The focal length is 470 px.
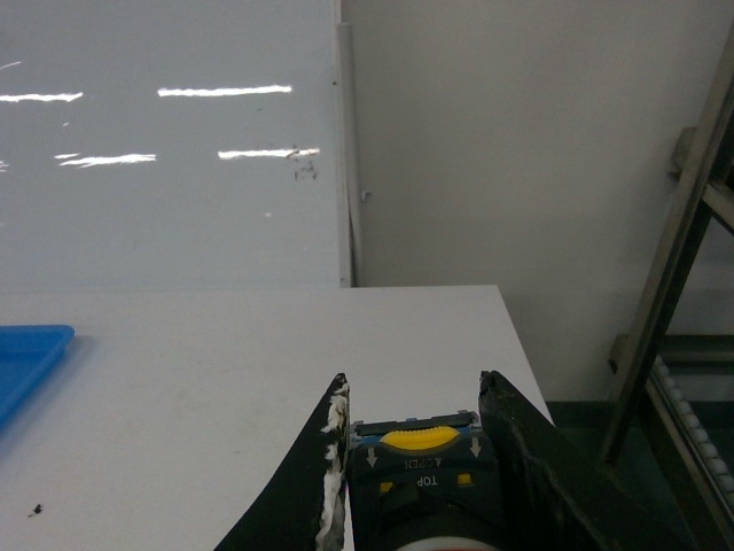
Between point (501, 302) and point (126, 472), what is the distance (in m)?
0.551

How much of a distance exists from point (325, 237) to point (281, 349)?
0.220 m

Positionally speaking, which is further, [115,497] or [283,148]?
[283,148]

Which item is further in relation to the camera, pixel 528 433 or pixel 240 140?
pixel 240 140

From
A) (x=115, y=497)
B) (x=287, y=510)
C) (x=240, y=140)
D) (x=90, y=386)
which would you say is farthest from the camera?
(x=240, y=140)

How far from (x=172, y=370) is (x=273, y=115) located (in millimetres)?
416

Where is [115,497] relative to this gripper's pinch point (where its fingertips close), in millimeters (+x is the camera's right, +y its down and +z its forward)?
(-272, 190, 366)

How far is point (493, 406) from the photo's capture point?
0.306ft

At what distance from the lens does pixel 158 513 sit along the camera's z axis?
0.450 meters

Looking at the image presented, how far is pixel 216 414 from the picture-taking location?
1.824 feet

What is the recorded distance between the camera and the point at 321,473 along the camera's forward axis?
7.0 cm

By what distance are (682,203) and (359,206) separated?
61.4 centimetres

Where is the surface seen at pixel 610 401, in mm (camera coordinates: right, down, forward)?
(585, 290, 1167)

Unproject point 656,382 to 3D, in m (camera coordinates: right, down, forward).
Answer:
(0.685, 0.238, 1.139)

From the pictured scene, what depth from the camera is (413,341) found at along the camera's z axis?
2.175ft

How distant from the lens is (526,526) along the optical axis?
0.079 m

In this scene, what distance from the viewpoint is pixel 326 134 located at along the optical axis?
744mm

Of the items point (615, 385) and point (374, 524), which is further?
point (615, 385)

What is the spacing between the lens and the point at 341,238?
78.4cm

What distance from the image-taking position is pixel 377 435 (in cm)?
9.0

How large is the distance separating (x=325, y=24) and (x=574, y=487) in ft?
2.536

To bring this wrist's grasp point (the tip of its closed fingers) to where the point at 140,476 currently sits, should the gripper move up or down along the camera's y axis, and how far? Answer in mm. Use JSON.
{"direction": "down", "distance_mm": 177}

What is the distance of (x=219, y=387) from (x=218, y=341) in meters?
0.098

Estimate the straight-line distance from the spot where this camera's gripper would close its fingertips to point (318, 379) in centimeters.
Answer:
51.8

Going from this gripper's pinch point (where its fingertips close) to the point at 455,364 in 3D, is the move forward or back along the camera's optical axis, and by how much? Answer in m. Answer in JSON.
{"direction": "forward", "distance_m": 0.520}

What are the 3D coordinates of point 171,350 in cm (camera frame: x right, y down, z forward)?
(-29.2, 9.1, 65.8)

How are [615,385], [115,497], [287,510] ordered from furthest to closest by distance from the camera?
[615,385]
[115,497]
[287,510]
